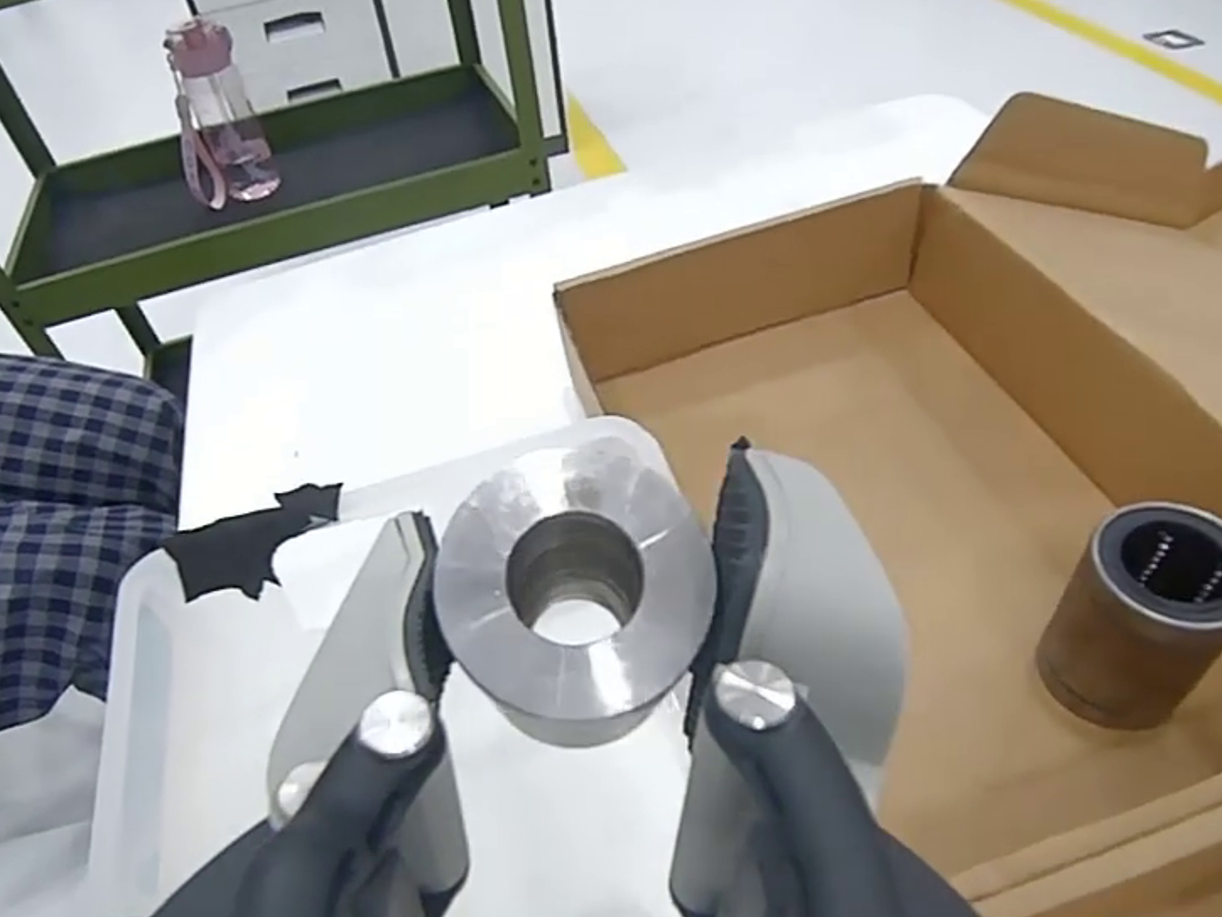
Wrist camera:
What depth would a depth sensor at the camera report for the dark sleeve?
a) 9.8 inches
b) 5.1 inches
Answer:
a) 9.8 inches
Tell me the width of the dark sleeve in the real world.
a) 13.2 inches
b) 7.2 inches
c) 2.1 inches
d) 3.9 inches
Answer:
c) 2.1 inches
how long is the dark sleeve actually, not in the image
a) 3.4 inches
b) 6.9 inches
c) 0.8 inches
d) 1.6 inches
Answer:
a) 3.4 inches
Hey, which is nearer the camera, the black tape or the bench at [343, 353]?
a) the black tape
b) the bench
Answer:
a) the black tape
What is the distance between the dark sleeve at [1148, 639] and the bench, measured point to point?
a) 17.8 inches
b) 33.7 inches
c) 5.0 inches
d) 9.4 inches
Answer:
a) 17.8 inches
